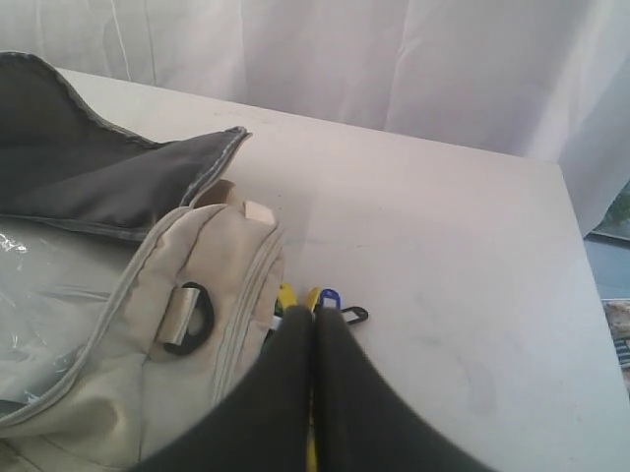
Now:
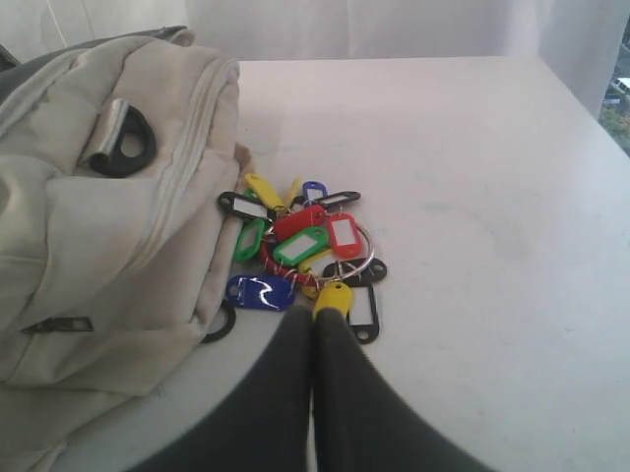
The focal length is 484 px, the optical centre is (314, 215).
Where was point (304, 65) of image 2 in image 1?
[343, 132]
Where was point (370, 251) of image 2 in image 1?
hidden
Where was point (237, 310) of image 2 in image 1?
hidden
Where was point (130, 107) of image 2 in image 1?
[199, 293]
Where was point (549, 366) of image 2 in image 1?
out of view
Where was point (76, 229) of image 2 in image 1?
[158, 445]
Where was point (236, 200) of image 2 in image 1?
hidden
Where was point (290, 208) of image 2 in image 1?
hidden
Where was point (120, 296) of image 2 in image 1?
hidden
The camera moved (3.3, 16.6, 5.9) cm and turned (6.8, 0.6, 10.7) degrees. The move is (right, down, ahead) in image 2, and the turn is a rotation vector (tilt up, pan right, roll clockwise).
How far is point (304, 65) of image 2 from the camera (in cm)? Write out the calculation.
In image 1: (343, 132)
Lens distortion: small
Corrected for the turn = (343, 132) rotated by (-6.8, -0.6, -10.7) degrees = (327, 187)
Shift in y = 187 - 65 = 122 px
Pixels from centre = 187 - 215 = -28 px
Depth = (focal length * move down - pixels from centre * move ahead) / shift = (484 * 16.6 - (-28) * 5.9) / 122 = (8034.4 - (-165.2)) / 122 = 8199.6 / 122 = 67.2 cm
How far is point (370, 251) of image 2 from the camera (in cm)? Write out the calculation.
In image 1: hidden, so can't triangulate
Estimated depth ≈ 36.0 cm
